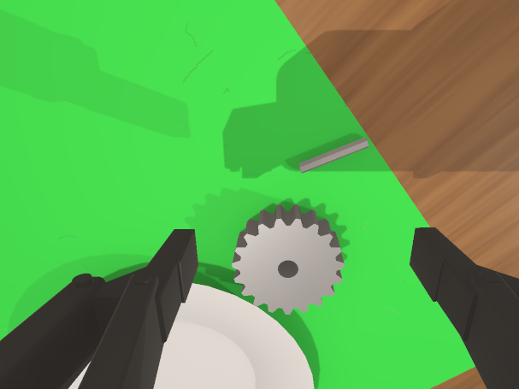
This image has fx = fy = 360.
fingertips to the driver bit at (333, 155) along approach axis = 5.5 centimeters
in-hand camera vertical offset from the gripper's centerline to the driver bit at (333, 155) = 1.8 centimeters up
the driver bit at (333, 155) lateral side relative to the gripper = Right
the plate at (226, 360) in-plane fingertip correction = 4.0 centimeters to the left, 11.0 centimeters down
gripper advance to level with the plate at (226, 360) = 5.6 centimeters
TCP lateral offset to the gear at (287, 245) = 0.4 centimeters to the left
fingertip-to-spot at (370, 237) distance = 7.7 centimeters
forward distance from the fingertips along the approach axis to the gear at (287, 245) = 4.3 centimeters
